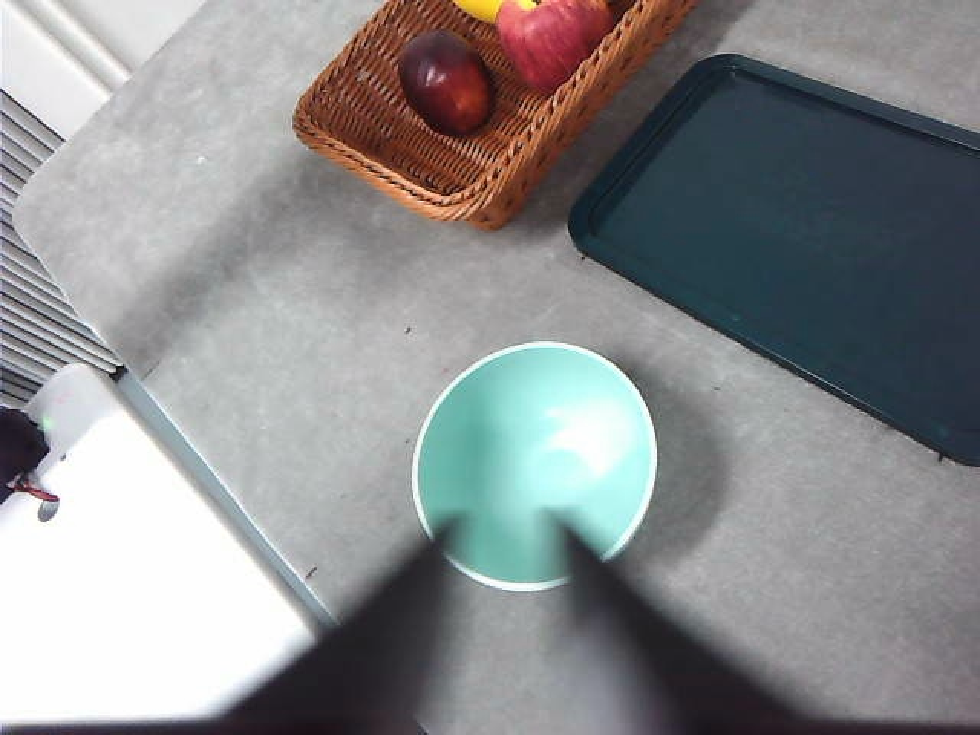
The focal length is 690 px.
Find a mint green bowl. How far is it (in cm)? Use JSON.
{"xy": [535, 460], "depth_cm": 37.7}
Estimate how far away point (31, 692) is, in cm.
43.3
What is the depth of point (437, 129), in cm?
47.9
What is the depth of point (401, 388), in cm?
43.2
